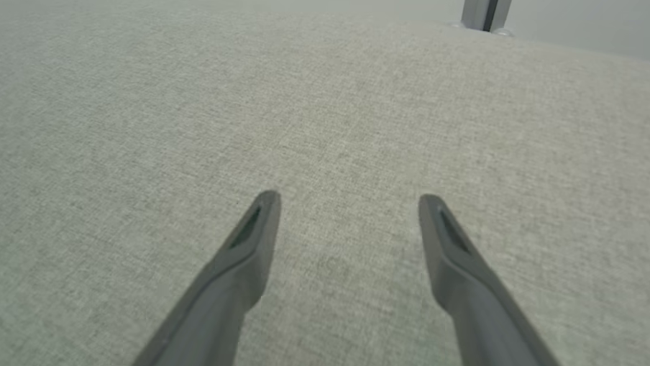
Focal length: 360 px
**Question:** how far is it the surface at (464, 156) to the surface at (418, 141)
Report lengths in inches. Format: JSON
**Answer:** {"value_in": 0.9}

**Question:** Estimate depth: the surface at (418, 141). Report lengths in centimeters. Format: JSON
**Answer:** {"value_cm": 16.5}

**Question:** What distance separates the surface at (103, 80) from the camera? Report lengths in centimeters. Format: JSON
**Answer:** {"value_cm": 22.5}

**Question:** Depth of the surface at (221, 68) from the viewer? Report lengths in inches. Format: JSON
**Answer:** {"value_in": 8.8}

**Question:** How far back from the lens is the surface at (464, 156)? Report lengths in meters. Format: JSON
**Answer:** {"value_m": 0.156}

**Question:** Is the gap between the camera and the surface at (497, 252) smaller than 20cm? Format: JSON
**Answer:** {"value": true}

